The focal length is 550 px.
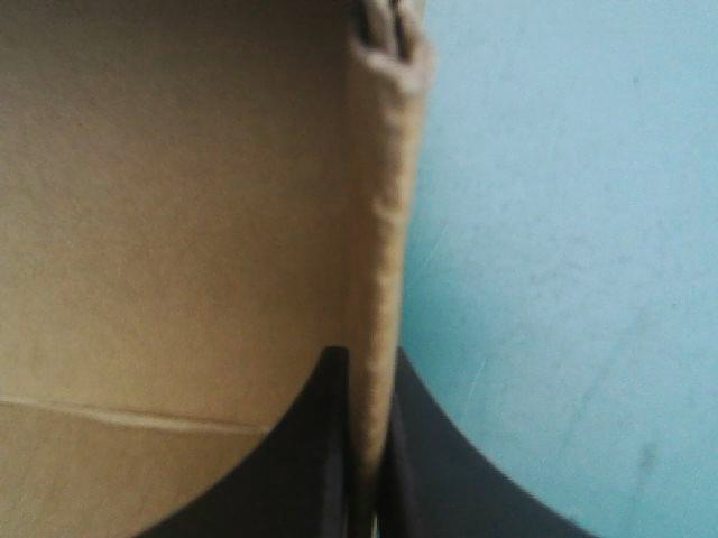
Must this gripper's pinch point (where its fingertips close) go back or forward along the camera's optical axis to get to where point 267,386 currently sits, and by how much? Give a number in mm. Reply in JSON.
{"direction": "forward", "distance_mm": 81}

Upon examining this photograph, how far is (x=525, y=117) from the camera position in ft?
0.696

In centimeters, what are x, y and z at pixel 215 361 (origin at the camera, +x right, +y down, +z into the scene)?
(-5.2, 4.3, 20.3)

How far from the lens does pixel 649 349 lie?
213 mm

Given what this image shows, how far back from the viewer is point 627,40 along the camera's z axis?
210 mm

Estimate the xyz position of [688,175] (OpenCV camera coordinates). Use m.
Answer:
(0.124, -0.025, 0.211)

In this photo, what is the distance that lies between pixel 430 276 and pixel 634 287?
77 millimetres

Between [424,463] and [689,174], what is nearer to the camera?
[424,463]

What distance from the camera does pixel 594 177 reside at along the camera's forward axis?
0.212m

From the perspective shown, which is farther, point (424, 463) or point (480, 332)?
point (480, 332)

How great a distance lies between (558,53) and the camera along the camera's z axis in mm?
211

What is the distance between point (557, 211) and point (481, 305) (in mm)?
46

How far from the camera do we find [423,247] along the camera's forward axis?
215mm

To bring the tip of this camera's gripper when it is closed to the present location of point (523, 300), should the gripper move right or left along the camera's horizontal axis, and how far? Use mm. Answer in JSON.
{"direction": "right", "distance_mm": 62}

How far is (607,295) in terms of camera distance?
8.37 inches

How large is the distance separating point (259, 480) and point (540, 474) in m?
0.176

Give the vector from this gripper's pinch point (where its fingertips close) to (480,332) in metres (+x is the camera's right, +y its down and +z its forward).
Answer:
(0.046, 0.002, 0.092)

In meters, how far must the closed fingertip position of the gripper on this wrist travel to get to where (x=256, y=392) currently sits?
0.093

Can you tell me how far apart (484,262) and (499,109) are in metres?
0.059

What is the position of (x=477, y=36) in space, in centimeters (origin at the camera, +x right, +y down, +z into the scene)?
(4.6, -7.9, 21.2)

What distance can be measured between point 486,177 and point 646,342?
0.087 m

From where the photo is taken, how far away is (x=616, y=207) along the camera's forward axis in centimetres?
21.2

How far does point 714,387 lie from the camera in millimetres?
212

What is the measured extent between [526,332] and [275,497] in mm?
165
